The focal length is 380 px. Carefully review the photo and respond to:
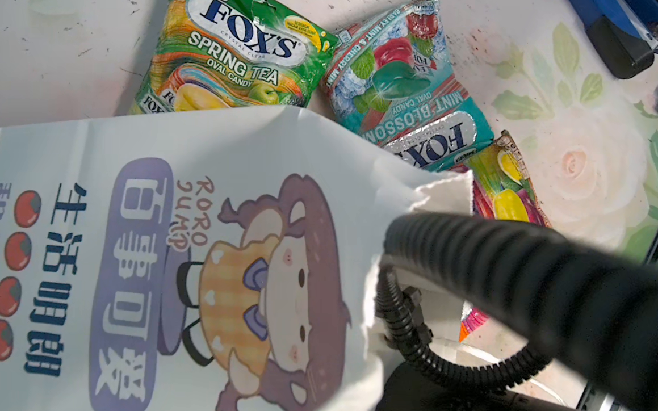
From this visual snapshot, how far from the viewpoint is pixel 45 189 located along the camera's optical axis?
159mm

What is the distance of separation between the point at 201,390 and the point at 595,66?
470 millimetres

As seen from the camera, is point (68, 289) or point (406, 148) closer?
point (68, 289)

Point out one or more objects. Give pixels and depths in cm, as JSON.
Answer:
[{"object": "white paper bag", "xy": [107, 276], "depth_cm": 14.3}]

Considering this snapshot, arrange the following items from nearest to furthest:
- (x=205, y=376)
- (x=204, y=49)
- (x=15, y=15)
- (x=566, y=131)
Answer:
(x=205, y=376) → (x=204, y=49) → (x=15, y=15) → (x=566, y=131)

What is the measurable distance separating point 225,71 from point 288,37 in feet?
0.187

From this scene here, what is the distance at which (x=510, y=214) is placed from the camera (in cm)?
30.2

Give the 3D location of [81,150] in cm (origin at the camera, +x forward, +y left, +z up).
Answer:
(15.9, 9.9, 2.0)

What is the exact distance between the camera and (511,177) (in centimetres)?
31.4

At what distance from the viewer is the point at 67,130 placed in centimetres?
16.4

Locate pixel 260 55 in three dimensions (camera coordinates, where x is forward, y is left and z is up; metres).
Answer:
(0.306, 0.053, 0.107)

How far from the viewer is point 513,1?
40.1 centimetres

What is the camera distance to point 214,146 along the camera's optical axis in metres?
0.144

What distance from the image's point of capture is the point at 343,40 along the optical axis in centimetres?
32.2

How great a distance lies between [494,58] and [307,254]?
13.95 inches

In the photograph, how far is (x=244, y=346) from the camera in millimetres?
121

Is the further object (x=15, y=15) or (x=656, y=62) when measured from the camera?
(x=656, y=62)
